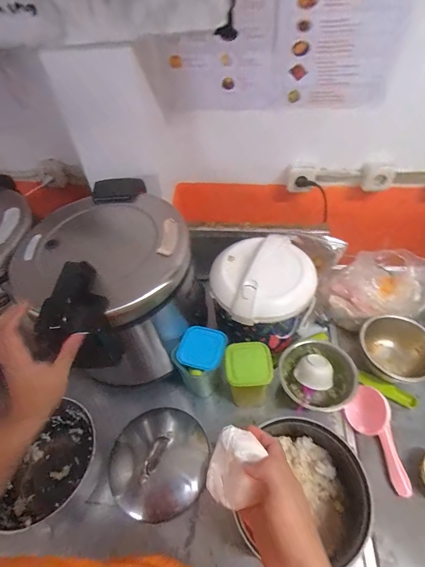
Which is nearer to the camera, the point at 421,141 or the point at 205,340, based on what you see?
the point at 205,340

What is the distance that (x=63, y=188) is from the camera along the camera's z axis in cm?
109.3

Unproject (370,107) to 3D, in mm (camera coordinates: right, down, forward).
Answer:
(453, -505, 892)

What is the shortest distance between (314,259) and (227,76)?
1.786ft

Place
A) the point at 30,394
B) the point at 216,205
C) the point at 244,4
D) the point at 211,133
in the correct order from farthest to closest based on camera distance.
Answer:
the point at 216,205 → the point at 211,133 → the point at 244,4 → the point at 30,394

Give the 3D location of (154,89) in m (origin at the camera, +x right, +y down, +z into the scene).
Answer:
(-0.156, -0.524, 0.841)

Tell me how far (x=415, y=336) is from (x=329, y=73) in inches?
27.72

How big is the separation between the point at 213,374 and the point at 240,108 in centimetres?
75.1

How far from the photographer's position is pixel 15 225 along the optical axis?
2.221 ft

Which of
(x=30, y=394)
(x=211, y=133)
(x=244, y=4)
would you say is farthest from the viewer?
(x=211, y=133)

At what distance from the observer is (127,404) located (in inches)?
32.05

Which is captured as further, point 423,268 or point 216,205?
point 216,205

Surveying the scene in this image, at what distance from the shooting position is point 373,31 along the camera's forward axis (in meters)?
0.75

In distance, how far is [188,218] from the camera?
3.650ft

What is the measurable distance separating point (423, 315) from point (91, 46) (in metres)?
1.05

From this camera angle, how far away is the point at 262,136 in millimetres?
947

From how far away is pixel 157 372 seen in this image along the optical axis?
76.7 centimetres

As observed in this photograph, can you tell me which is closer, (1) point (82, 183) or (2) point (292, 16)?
(2) point (292, 16)

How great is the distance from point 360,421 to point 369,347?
0.697 feet

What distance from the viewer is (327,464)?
0.63m

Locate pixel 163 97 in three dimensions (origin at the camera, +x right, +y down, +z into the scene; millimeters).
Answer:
(-137, -523, 876)

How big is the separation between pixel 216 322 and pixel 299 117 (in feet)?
2.07

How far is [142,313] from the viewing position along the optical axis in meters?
0.58
